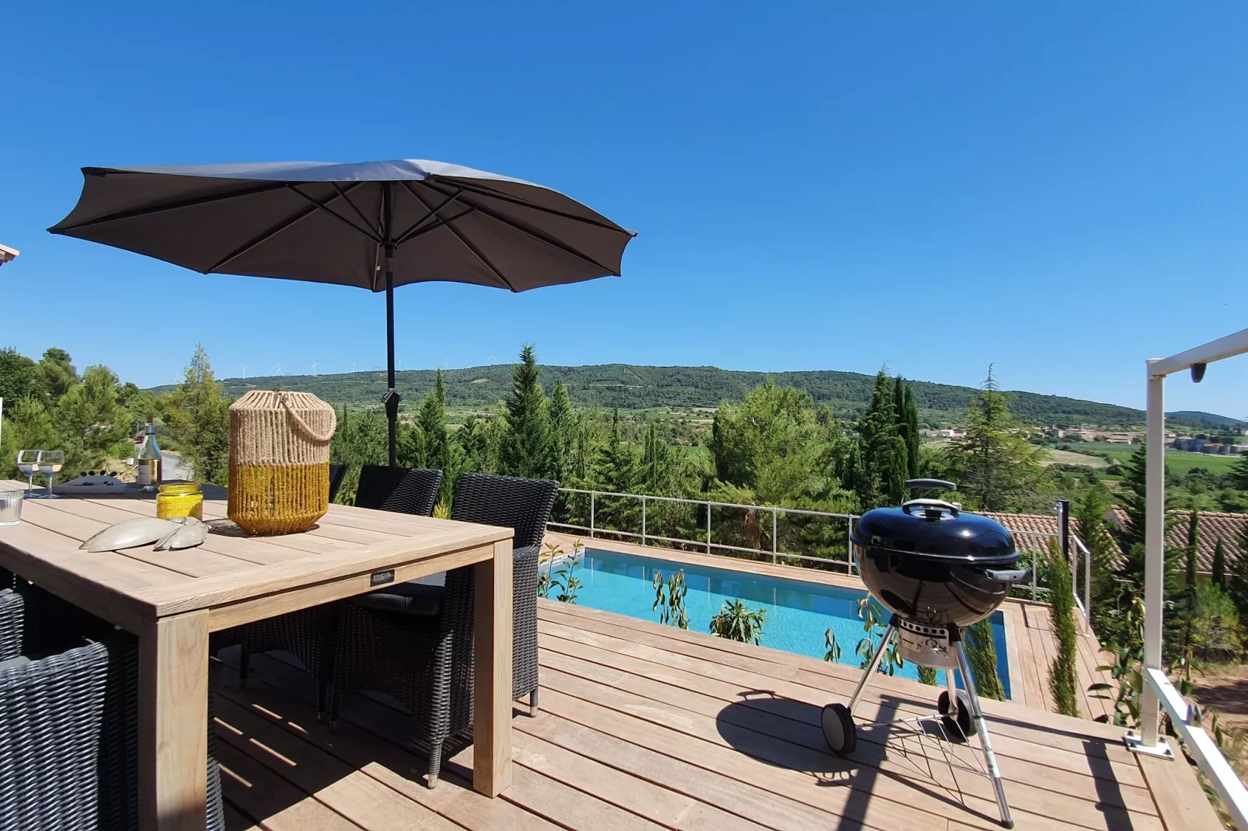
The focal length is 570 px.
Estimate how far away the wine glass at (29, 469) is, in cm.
184.6
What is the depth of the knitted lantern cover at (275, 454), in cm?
120.4
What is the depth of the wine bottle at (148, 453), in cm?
203.3
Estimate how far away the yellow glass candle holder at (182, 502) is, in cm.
138.2
